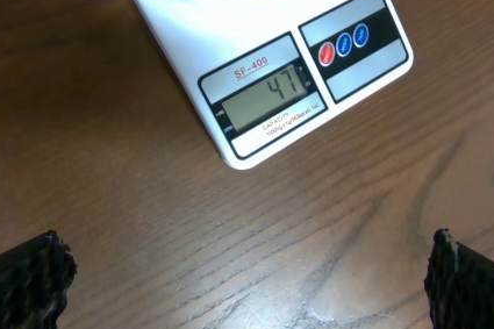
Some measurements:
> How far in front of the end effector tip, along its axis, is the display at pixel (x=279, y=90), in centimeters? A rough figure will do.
15 centimeters
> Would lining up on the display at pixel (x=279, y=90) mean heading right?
yes
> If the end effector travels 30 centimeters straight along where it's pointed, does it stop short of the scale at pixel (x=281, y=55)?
no
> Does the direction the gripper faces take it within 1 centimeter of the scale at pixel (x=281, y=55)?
no
